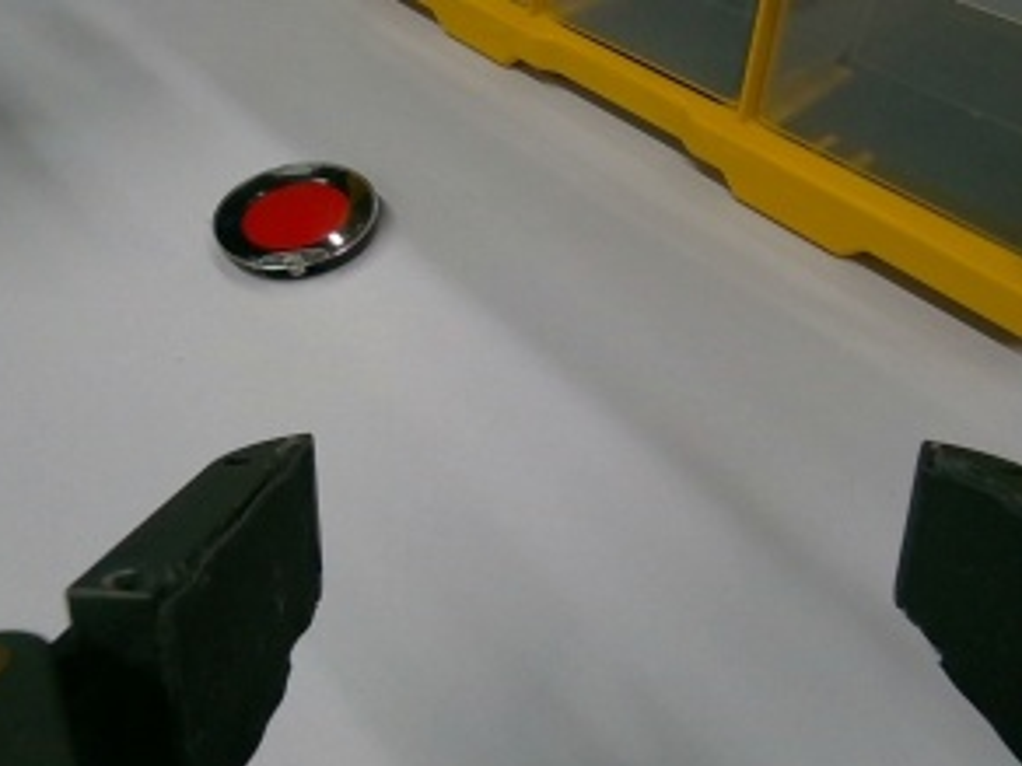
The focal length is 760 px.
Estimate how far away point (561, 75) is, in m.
0.359
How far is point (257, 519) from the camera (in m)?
0.076
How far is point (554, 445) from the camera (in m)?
0.230
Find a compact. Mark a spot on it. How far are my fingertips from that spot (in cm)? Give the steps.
Where the fingertips would meet: at (594, 463), depth ≈ 11.2 cm
Compact: at (295, 218), depth ≈ 28.9 cm
Ahead = object depth - fingertip depth = 28.9 - 11.2 = 17.7 cm
Right of the fingertips ≈ -10.0 cm
Down from the fingertips ≈ -8.3 cm
Distance = √(ahead² + right² + down²) = √(17.7² + (-10.0)² + (-8.3)²) = 22.0 cm
